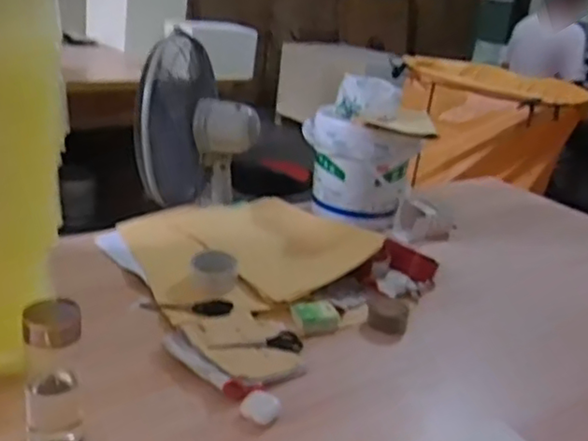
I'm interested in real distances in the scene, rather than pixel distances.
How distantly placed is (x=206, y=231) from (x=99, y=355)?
1.457 ft

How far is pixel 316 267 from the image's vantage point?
47.24 inches

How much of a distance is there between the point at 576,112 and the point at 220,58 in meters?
1.460

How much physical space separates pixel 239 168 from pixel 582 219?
1.386 meters

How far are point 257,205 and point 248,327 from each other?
46.9cm

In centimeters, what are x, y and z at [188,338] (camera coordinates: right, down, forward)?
(-16.4, 18.4, 101.0)

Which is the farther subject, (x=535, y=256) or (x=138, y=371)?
(x=535, y=256)

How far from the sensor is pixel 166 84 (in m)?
1.478

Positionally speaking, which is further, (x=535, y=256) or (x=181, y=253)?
(x=535, y=256)

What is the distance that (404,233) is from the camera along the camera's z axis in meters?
1.443

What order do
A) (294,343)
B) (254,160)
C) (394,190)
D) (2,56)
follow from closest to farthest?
(2,56), (294,343), (394,190), (254,160)

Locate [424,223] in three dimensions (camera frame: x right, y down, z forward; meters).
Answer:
(0.290, 0.007, 1.445)

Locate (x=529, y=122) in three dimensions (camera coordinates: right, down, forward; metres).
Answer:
(0.757, -0.314, 2.104)

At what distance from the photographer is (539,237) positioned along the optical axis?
1.621m

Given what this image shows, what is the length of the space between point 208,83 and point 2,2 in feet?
3.076

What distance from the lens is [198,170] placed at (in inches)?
62.11

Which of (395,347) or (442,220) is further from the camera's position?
(442,220)

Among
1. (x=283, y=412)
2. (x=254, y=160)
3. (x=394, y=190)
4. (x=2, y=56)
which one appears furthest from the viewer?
(x=254, y=160)

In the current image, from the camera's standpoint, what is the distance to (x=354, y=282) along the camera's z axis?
121.5cm

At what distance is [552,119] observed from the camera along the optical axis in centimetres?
209.4

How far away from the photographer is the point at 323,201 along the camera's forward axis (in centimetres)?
156.2

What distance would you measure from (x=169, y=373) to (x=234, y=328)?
15.0 centimetres

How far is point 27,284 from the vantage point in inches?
32.96
